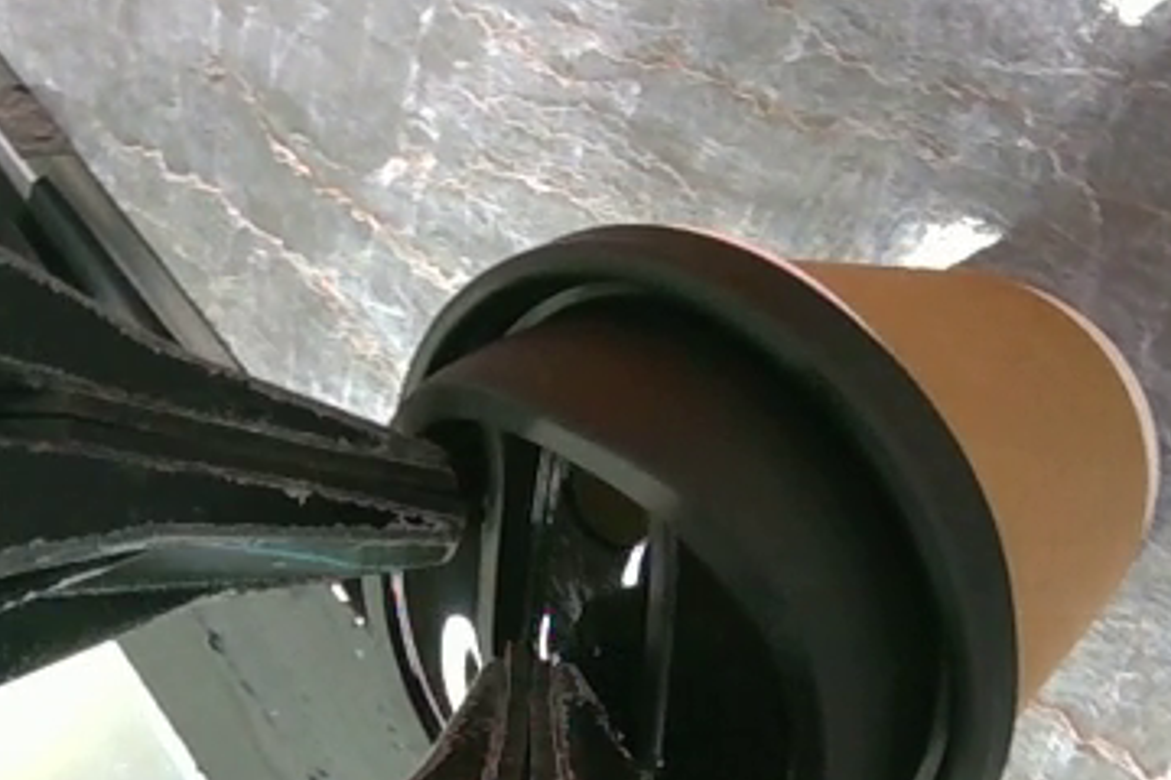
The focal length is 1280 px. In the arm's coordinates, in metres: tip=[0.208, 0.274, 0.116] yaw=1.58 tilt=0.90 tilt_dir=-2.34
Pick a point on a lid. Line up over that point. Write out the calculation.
Lid: at (834, 583)
Spot straight below the gripper: (939, 504)
Error right in the picture ≈ 0.037 m (as if seen from straight overhead; perspective puts the point's pixel left of the landing spot)
Error up in the picture ≈ 0.021 m (as if seen from straight overhead; perspective puts the point's pixel below the landing spot)
Picture right, in the arm's axes = (cos(yaw), sin(yaw)) = (cos(1.58), sin(1.58)) = (-0.009, 1.000)
Picture up, in the arm's axes = (-sin(yaw), cos(yaw)) = (-1.000, -0.009)
Move = error right × picture right + error up × picture up = 0.037 × (-0.009, 1.000) + 0.021 × (-1.000, -0.009) = (-0.021, 0.037) m
Target = tip + move = (0.208, 0.274) + (-0.021, 0.037) = (0.187, 0.311) m
Length of the move = √((-0.021)² + 0.037²) = 0.043 m
Lined up before the move (within 0.02 m)? 0.043 ≥ 0.02, so no
